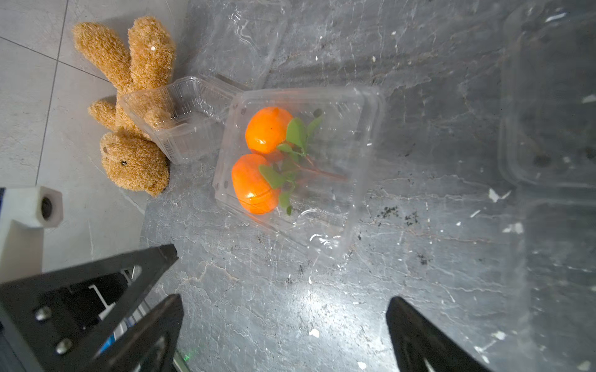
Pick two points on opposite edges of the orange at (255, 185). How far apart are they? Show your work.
Real span ≈ 6.2 cm
Edge pixels: (243, 155), (266, 213)
Apparent span = √((266 − 243)² + (213 − 155)²) = 62 px
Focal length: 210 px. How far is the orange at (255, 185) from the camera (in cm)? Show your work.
Depth = focal length × real span ÷ apparent span = 210 × 6.2 ÷ 62 = 21.0 cm
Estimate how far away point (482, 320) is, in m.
0.155
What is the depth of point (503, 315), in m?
0.149
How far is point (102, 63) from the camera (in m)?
0.390
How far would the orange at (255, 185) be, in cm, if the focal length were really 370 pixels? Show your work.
Depth = focal length × real span ÷ apparent span = 370 × 6.2 ÷ 62 = 37.0 cm
